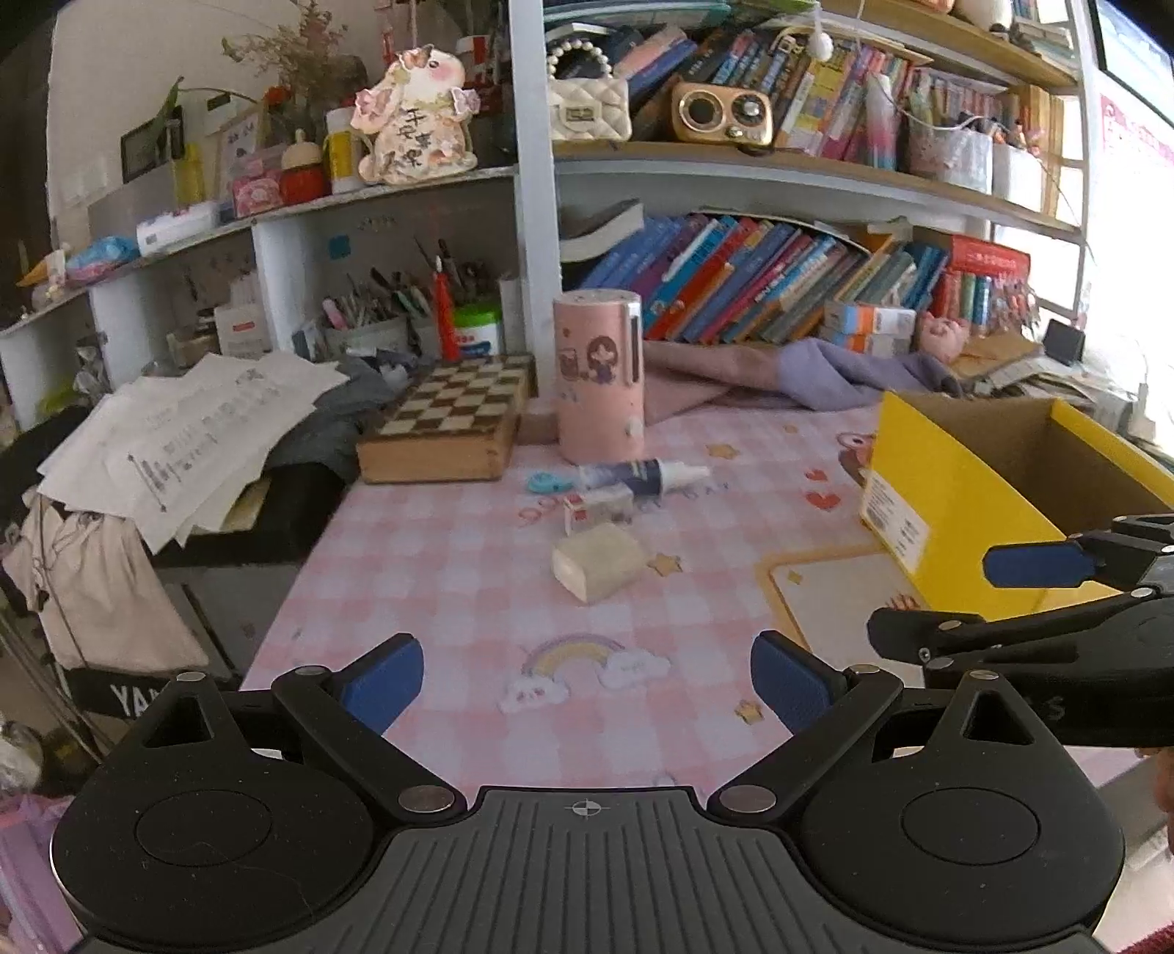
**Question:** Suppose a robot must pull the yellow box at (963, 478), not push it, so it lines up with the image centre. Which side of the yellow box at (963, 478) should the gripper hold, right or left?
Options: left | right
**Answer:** left

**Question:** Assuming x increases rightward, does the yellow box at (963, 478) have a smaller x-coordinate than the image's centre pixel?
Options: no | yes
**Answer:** no

